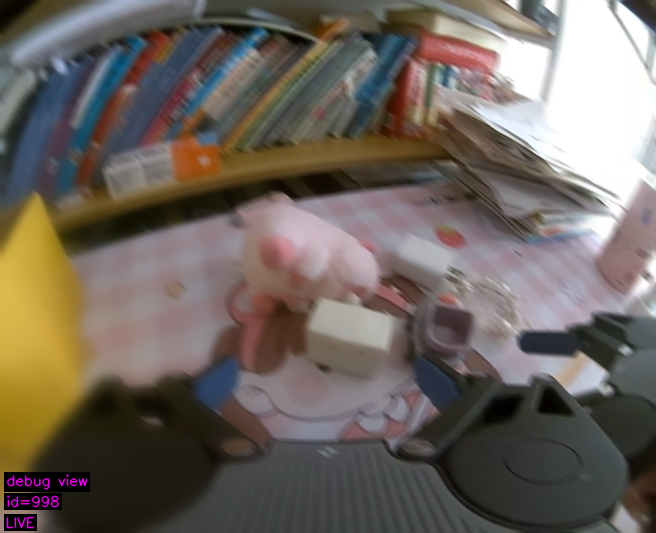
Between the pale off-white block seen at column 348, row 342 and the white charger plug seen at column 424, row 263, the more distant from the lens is the white charger plug.
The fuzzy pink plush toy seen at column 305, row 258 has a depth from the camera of 20.7 centimeters.
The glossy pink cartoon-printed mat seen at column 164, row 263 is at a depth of 28.4 centimeters.
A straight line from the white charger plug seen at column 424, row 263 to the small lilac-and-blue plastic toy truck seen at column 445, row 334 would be 9.0 centimeters long.
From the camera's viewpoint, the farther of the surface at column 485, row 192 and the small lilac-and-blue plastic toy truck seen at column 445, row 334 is the surface at column 485, row 192.
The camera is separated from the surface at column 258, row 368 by 21.4 centimeters.
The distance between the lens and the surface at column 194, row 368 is 20.7 centimeters.
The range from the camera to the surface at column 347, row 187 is 51.8 centimeters.
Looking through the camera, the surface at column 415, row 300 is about 27.1 centimeters away.
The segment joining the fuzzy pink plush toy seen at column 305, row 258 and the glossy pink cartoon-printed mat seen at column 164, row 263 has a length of 17.3 centimeters.
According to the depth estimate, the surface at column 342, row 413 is 19.3 centimeters from the camera.
